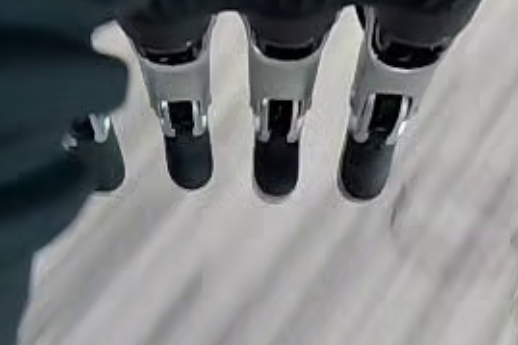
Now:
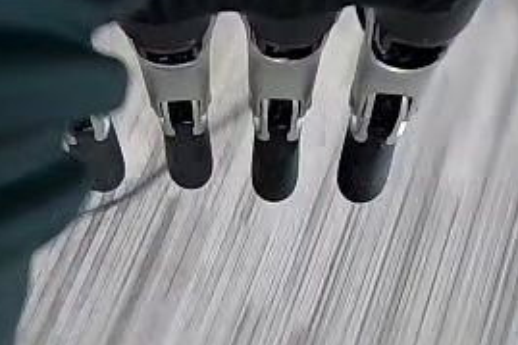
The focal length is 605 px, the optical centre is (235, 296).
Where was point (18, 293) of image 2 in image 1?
on the gripper
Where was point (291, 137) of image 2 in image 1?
on the gripper
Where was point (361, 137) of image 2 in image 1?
on the gripper
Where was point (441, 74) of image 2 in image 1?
out of view
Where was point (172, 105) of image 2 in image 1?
on the gripper
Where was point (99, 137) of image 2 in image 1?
on the gripper
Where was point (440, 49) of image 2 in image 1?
on the gripper
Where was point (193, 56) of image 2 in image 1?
on the gripper
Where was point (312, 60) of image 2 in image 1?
on the gripper
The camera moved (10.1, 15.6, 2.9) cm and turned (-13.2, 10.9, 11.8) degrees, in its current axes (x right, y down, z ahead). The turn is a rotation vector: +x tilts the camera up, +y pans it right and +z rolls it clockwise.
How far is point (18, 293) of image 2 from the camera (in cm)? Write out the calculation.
Same point in image 1: it moves with the camera, so can't triangulate
Estimated depth ≈ 7.0 cm
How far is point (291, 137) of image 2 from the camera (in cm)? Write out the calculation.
Same point in image 1: it moves with the camera, so can't triangulate
Estimated depth ≈ 17.2 cm
